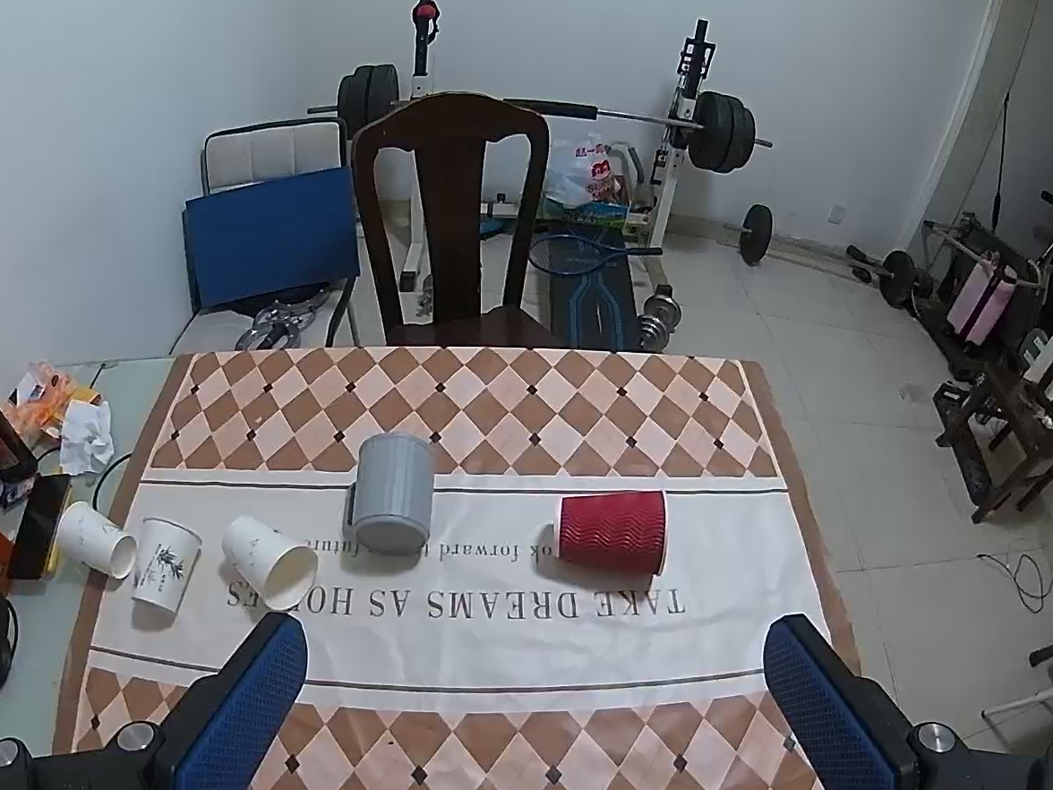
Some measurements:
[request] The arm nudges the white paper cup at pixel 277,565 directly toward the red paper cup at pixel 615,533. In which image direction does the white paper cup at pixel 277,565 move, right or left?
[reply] Right.
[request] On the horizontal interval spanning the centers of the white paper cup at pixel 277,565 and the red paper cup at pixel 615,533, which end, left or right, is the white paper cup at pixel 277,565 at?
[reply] Left.
